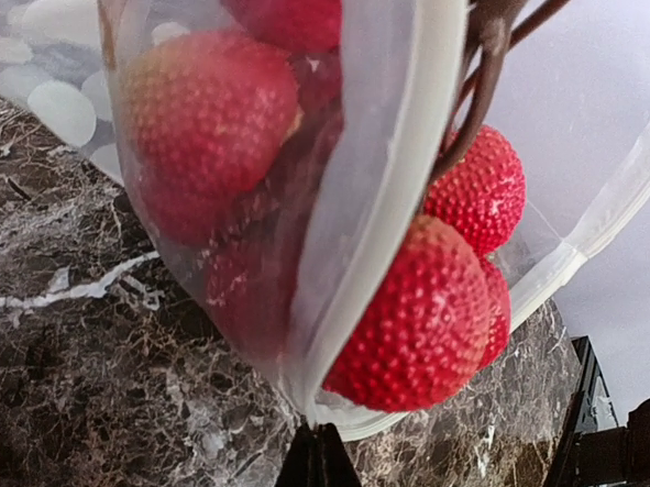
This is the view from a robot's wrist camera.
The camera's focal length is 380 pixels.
**is the camera less than 18 centimetres away from the surface at <122, 442>
Reply YES or NO.**
YES

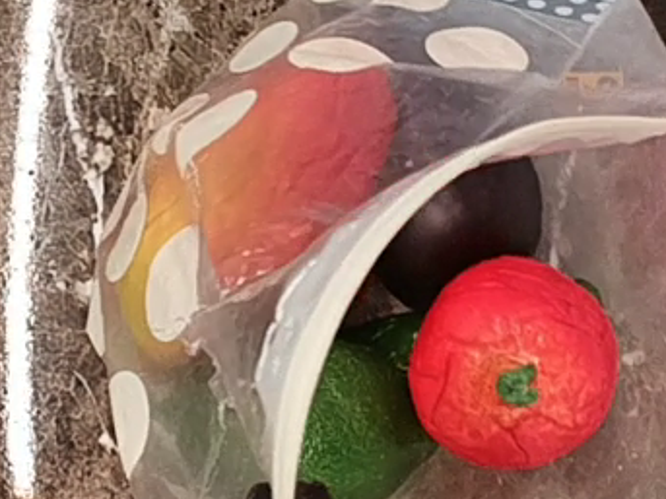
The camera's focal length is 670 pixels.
**is the camera less than 60 centimetres away from the surface at <109, 187>
Reply YES or NO.**
YES

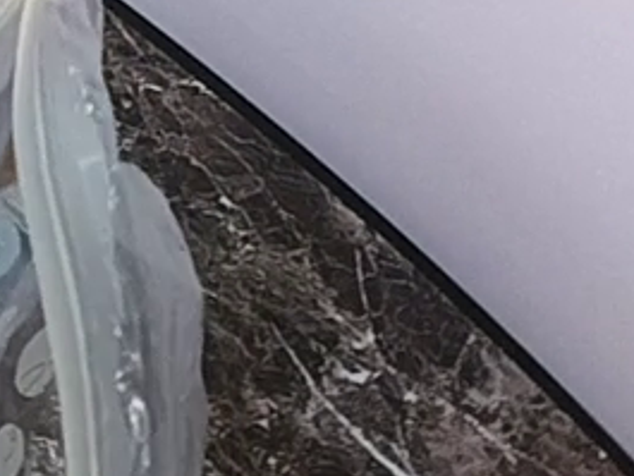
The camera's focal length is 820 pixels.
**is the camera less than 18 centimetres away from the surface at <568, 15>
Reply YES or NO.**
NO

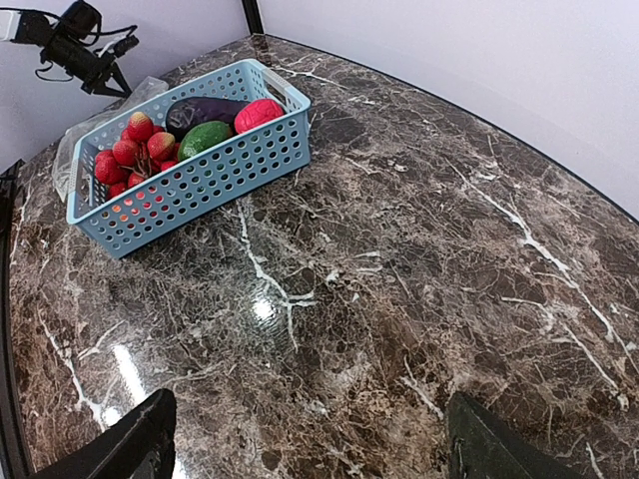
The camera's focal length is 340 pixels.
**is the camera less than 80 centimetres away from the surface at <442, 197>
Reply YES or NO.**
YES

